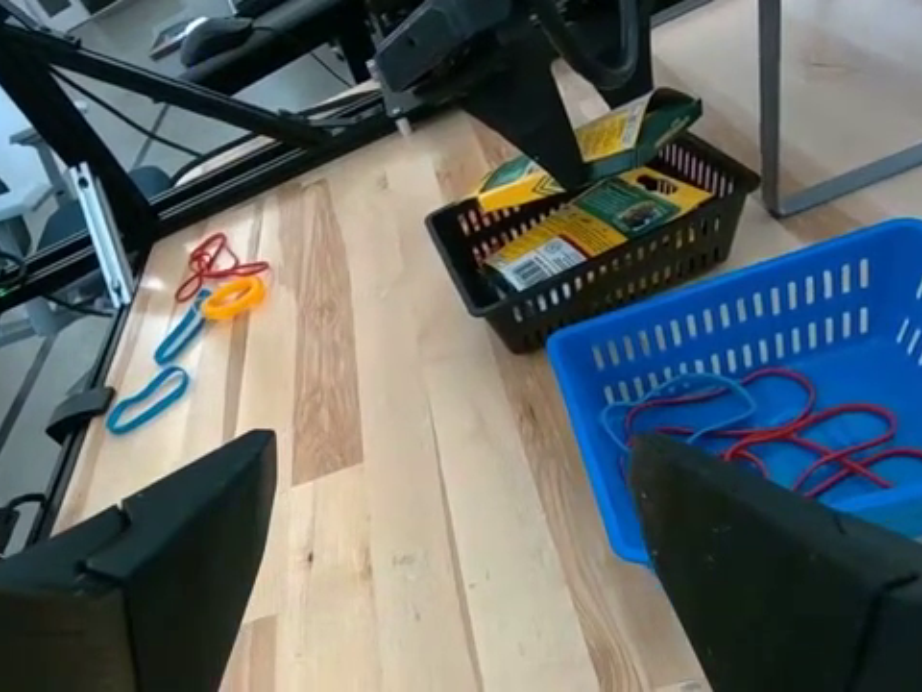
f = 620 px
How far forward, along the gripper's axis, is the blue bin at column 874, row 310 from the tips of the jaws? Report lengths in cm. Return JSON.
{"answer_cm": 16.0}
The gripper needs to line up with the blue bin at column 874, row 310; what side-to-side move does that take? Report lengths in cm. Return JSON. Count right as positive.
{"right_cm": 19.6}
